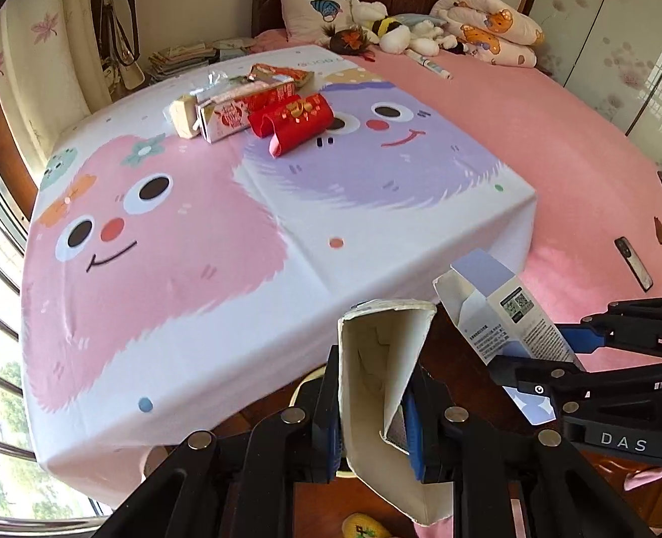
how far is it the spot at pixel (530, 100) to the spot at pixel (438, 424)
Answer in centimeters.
about 146.2 cm
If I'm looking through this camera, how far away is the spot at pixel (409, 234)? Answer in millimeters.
about 293 mm
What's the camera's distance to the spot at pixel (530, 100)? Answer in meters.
about 0.996 m
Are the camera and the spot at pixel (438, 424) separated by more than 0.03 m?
yes
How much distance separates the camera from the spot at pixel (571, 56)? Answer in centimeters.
about 157.9 cm
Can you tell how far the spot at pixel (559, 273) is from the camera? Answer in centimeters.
about 48.0 cm
